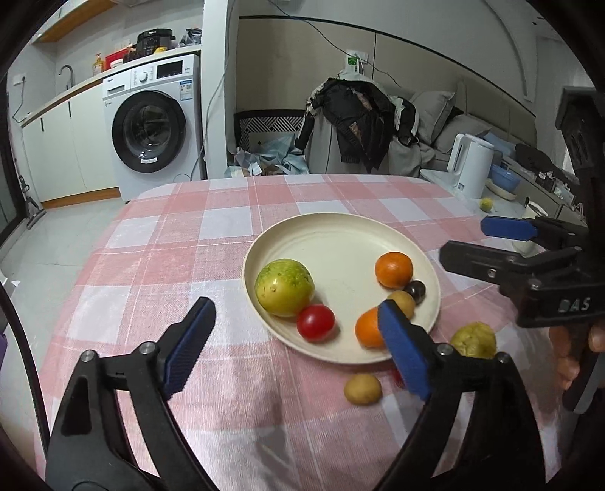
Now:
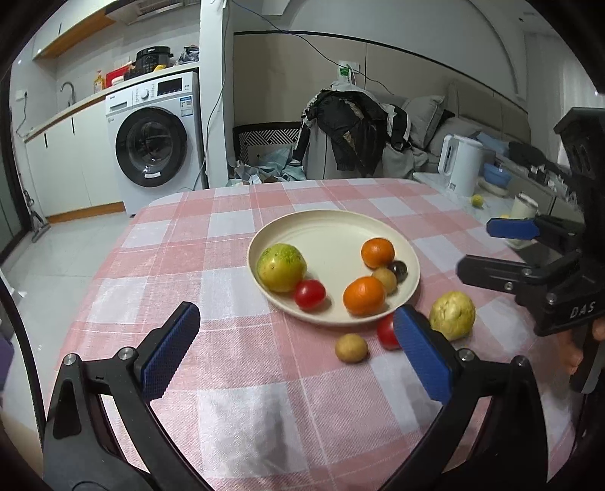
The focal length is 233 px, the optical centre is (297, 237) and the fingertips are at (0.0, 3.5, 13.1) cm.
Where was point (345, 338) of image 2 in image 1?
[356, 379]
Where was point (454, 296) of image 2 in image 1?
[478, 330]
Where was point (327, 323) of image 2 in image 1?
[337, 362]
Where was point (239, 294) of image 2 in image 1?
[233, 314]
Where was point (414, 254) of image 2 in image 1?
[433, 271]
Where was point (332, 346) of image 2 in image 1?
[341, 386]
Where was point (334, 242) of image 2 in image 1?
[344, 253]
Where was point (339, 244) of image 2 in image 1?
[350, 256]
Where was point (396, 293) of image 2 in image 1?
[413, 319]
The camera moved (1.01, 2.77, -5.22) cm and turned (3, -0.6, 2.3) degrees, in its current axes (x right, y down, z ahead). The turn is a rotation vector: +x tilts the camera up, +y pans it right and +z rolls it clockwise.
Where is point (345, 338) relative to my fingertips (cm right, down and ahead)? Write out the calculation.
Same point in image 1: (356, 379)
Lens distortion: too large to triangulate
Depth ≈ 21.1 cm
Right of the camera ≈ 4.8 cm
Down from the camera ≈ 9.9 cm
From the fingertips = (right, down, depth) − fingertips = (4.8, 9.9, 21.1) − (0.0, 3.5, 13.1) = (4.8, 6.4, 8.0) cm
Would closing now pinch that exact spot? no
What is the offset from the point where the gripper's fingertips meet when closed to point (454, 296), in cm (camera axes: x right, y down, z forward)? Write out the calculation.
Same point in image 1: (478, 330)
Lens distortion: too large to triangulate
Depth ≈ 21.1 cm
Right of the camera ≈ 17.6 cm
Down from the camera ≈ 6.6 cm
From the fingertips = (right, down, depth) − fingertips = (17.6, 6.6, 21.1) − (0.0, 3.5, 13.1) = (17.6, 3.1, 8.0) cm
Would closing now pinch that exact spot? no
